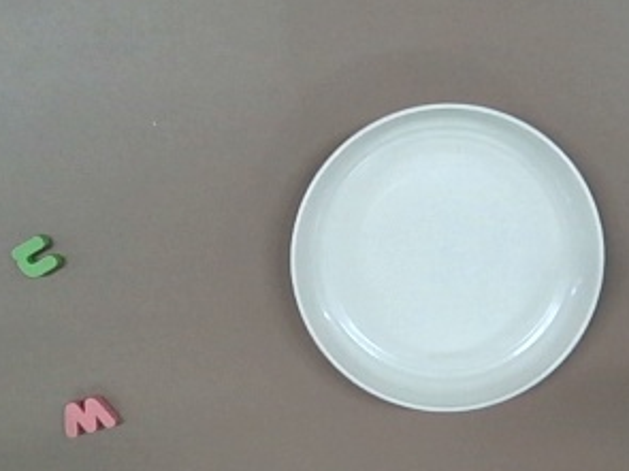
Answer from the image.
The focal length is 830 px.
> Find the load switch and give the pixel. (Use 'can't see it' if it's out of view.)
can't see it
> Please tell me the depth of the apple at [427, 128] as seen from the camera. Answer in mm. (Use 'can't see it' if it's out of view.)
can't see it
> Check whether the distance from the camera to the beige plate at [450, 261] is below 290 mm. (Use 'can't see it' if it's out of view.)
No
